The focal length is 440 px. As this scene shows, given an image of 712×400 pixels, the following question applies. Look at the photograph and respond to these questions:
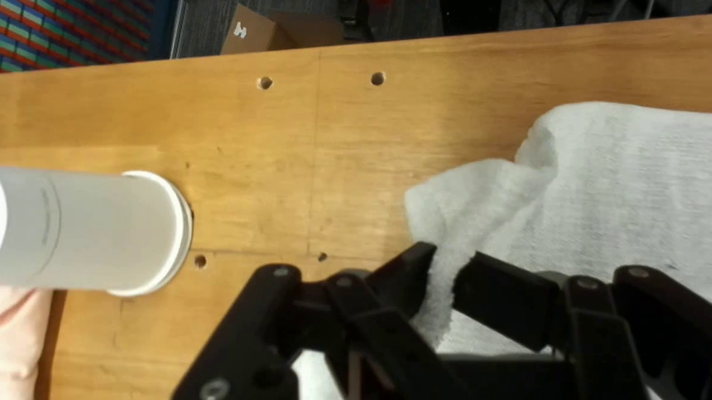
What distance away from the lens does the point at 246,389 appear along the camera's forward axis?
0.084 metres

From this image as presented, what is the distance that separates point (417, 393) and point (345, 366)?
4.2 centimetres

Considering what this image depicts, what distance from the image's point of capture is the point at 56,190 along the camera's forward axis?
9.04 inches

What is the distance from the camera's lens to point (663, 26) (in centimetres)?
24.3

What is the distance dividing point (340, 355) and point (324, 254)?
6.58 inches

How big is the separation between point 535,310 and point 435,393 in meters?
0.040

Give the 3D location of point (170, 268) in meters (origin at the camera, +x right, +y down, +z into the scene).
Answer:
(-0.126, 0.047, 0.300)

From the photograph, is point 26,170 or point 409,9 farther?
point 409,9

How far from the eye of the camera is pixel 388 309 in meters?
0.103

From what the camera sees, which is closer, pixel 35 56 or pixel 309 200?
pixel 309 200

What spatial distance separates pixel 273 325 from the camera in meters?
0.102

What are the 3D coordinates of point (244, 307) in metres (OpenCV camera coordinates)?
(-0.027, 0.026, 0.107)

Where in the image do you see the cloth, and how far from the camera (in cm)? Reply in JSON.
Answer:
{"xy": [629, 188], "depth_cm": 21.8}

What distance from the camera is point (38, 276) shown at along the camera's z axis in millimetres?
231

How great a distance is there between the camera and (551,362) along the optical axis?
0.090m

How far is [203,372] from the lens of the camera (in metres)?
0.087

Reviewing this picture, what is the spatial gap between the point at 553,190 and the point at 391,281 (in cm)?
13.2
